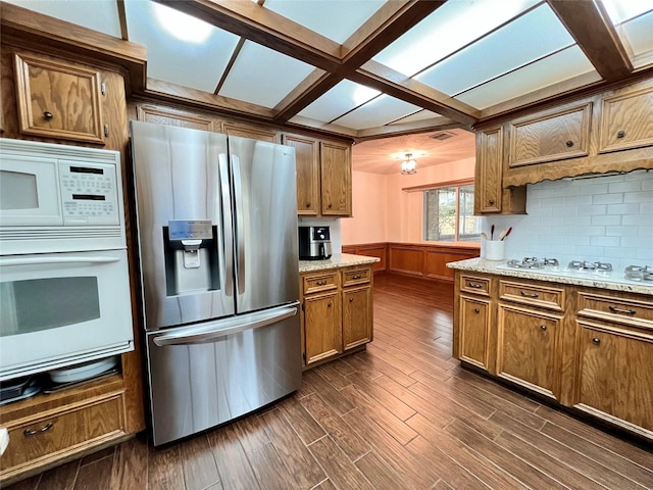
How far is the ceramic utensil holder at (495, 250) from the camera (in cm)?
259.4
